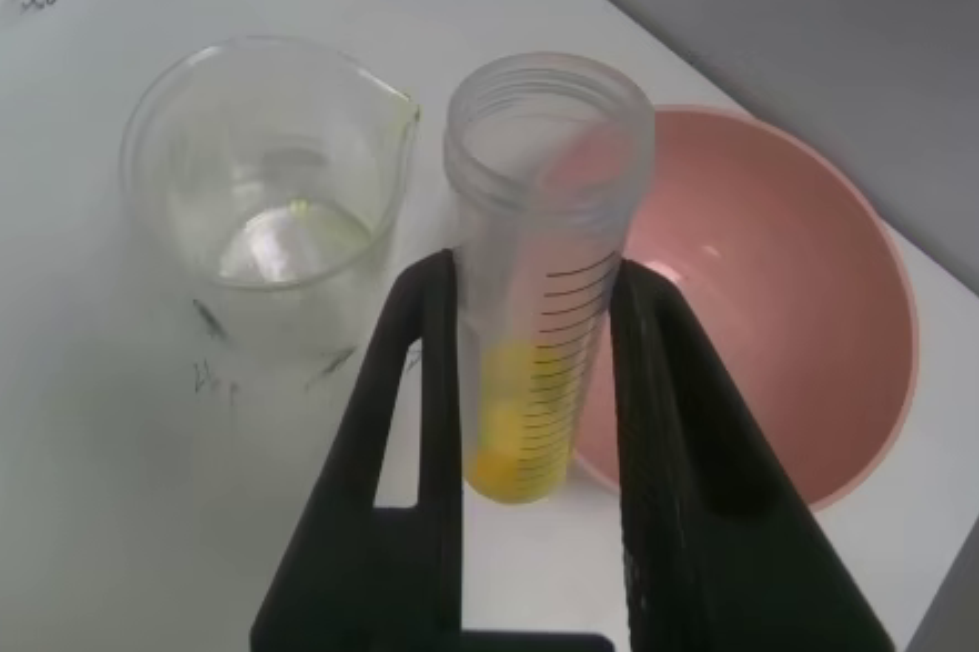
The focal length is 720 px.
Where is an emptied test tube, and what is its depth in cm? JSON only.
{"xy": [562, 227], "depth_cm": 10.6}
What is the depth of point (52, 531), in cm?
26.0
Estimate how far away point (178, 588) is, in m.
0.26
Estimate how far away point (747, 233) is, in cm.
29.6
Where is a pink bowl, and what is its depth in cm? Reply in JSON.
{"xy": [755, 229], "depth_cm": 29.4}
